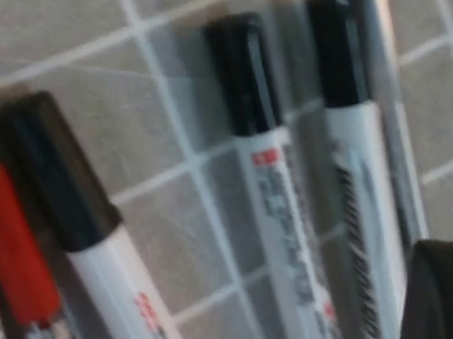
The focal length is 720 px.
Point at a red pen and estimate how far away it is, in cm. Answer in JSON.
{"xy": [26, 280], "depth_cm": 17.1}
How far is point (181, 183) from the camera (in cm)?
19.4
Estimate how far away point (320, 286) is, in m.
0.200
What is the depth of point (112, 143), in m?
0.185
